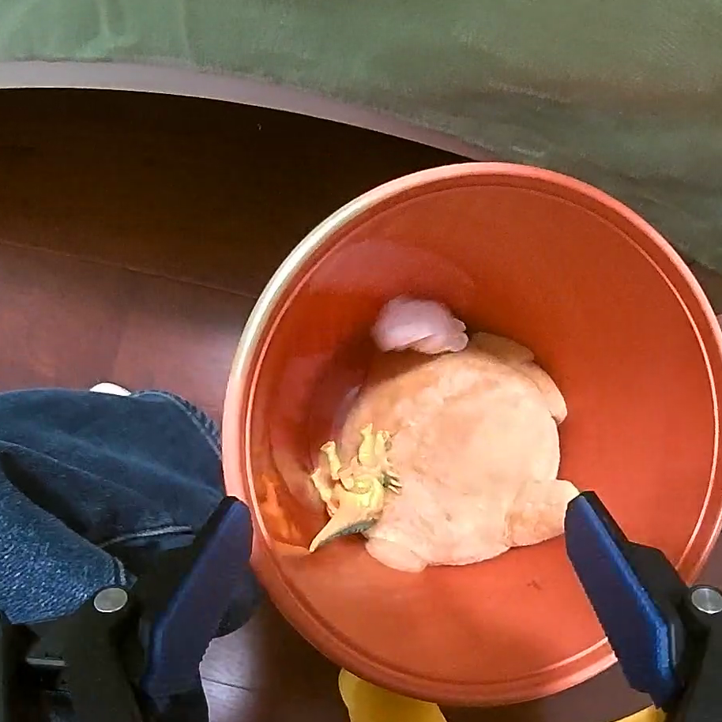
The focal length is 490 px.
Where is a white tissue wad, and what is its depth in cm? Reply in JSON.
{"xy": [416, 328], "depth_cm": 32.0}
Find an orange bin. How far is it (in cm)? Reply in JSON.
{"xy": [682, 355], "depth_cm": 23.3}
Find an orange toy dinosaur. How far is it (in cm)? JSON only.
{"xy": [355, 481], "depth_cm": 28.4}
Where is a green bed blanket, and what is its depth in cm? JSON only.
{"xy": [408, 7], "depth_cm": 14.7}
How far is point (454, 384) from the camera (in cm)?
34.0
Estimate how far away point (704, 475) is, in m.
0.224
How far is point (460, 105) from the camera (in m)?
0.198
